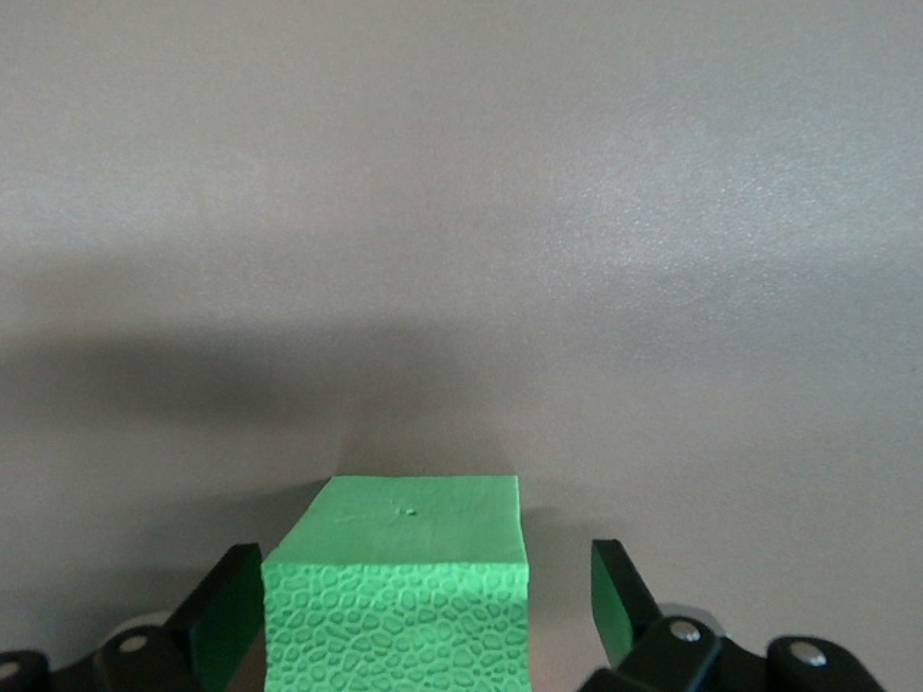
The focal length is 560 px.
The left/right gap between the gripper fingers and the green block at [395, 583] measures 0.4 cm to the left.
